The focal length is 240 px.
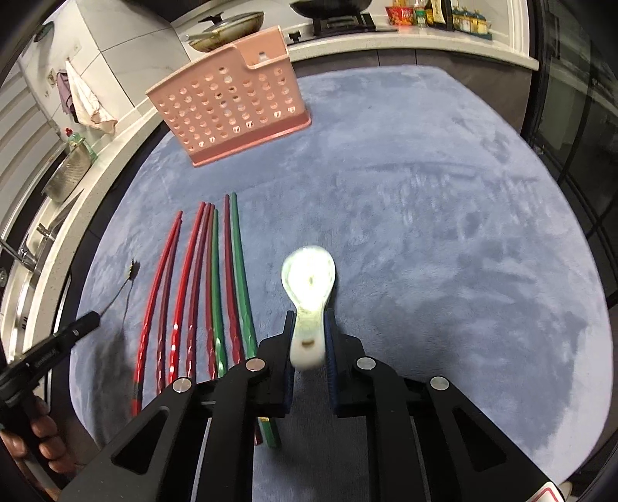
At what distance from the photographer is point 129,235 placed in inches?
11.14

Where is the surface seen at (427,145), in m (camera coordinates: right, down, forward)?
(0.126, -0.123, 0.215)

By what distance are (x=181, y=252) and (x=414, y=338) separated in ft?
0.754

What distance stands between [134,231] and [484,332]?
1.370 feet

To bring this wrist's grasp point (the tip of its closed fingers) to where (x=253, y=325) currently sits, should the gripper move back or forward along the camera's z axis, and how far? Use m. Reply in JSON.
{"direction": "forward", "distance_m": 0.037}

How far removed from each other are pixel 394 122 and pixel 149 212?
361mm

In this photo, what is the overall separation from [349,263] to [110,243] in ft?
1.274

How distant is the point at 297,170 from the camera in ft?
0.788

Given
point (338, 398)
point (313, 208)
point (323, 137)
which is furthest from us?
point (323, 137)

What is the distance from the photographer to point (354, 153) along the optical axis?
231 millimetres

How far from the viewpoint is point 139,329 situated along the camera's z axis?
193 millimetres

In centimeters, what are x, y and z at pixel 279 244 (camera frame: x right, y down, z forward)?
(-2.6, -1.3, 19.7)

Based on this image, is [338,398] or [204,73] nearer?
[338,398]

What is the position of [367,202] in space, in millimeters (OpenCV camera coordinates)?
(48, -49, 196)

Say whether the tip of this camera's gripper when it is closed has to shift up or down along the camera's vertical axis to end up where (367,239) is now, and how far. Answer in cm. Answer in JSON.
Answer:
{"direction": "up", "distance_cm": 5.2}

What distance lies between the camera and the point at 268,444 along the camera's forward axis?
0.119 m

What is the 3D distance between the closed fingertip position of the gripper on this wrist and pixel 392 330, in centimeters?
5.3

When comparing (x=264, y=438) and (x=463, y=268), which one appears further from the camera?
(x=463, y=268)

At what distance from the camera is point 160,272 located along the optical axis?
0.715 ft

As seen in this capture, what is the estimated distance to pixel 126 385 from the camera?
166 millimetres

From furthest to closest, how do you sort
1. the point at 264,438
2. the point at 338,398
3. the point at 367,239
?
the point at 367,239 → the point at 264,438 → the point at 338,398

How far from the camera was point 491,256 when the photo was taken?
0.142 meters

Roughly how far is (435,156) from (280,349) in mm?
230

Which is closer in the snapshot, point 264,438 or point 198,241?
point 264,438

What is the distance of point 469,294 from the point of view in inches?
5.34

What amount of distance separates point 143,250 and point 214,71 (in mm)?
234

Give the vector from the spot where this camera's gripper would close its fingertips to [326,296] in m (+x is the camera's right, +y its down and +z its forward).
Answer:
(0.008, -0.015, 0.011)
